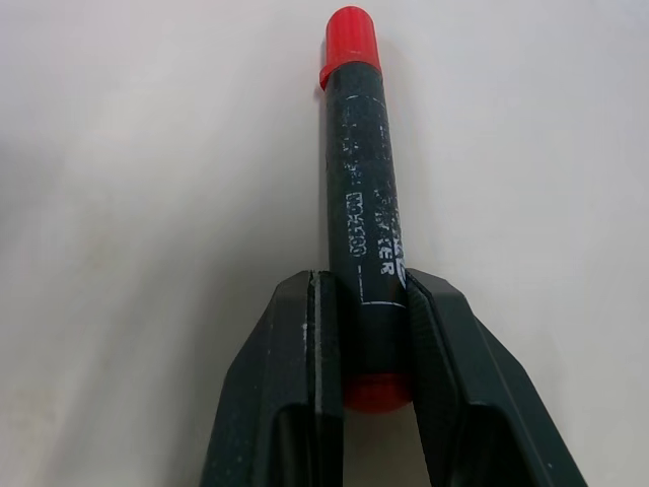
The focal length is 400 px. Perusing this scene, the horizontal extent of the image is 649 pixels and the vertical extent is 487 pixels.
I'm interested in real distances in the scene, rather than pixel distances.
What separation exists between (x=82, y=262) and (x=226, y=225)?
3.7 centimetres

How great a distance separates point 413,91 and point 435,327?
9.3 centimetres

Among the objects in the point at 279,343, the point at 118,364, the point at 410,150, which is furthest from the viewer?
the point at 410,150

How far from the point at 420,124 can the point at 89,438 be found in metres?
0.122

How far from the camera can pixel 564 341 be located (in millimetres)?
97

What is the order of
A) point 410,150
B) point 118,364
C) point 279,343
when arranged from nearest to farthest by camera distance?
point 279,343, point 118,364, point 410,150

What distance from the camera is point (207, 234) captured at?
0.351 ft

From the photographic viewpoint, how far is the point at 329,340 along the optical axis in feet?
0.218

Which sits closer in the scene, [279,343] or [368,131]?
[279,343]

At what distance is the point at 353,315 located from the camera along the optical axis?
0.267ft

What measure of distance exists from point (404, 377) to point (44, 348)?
0.263 feet

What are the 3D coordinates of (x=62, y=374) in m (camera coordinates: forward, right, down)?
(0.088, -0.057, 0.030)

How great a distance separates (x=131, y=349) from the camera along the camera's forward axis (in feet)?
0.302

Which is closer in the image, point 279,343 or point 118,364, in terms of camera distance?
point 279,343

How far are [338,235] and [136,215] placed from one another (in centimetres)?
5.6

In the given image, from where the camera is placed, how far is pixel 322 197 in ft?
0.381

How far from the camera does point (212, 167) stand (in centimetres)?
11.6

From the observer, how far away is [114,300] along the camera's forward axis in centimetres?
9.7

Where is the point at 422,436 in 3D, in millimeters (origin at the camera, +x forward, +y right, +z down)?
(75, 19, 37)

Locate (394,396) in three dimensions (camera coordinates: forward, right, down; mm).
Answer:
(76, 14, 29)

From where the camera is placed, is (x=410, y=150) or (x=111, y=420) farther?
(x=410, y=150)

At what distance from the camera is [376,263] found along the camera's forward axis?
8.5 centimetres

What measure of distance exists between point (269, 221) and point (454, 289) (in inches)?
2.15
